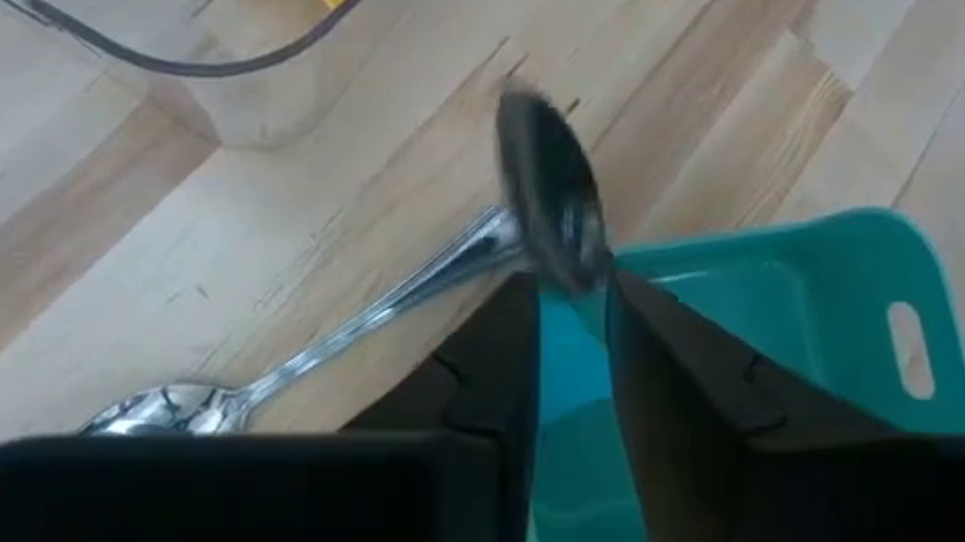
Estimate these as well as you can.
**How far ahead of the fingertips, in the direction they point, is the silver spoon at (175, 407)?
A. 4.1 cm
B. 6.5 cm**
B

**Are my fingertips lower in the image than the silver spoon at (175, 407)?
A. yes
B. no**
B

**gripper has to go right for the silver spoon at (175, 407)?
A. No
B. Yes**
A

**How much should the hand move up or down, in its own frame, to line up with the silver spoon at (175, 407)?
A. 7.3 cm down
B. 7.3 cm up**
A

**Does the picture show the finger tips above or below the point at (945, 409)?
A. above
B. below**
A

